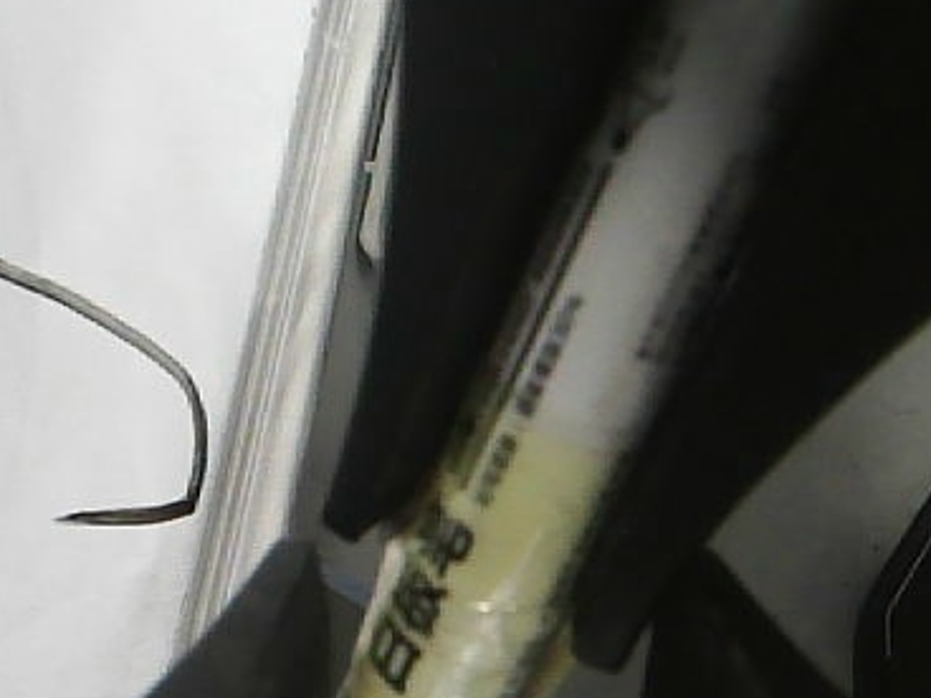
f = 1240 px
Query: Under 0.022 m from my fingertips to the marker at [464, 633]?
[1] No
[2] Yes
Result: 2
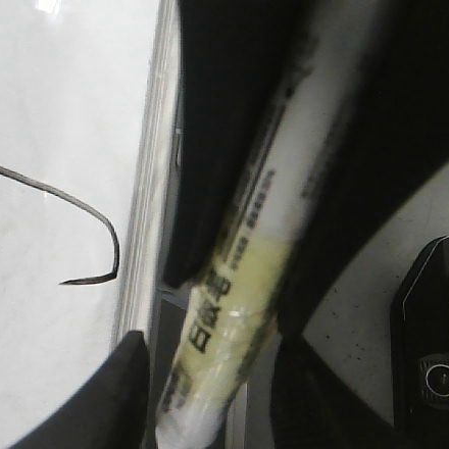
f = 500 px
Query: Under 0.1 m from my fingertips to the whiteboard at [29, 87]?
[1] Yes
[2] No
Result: 2
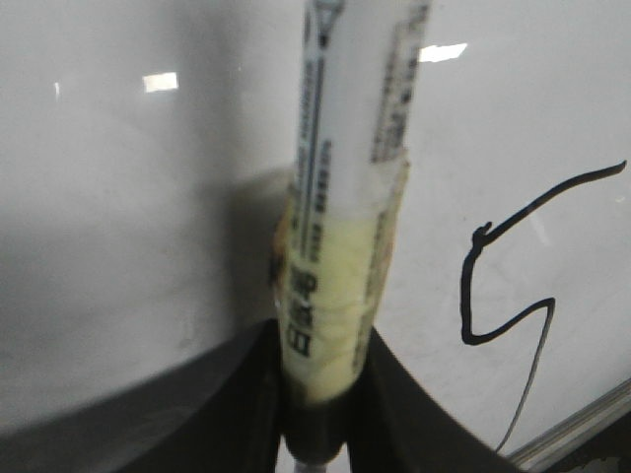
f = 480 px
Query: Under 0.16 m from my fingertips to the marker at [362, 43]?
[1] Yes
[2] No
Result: 1
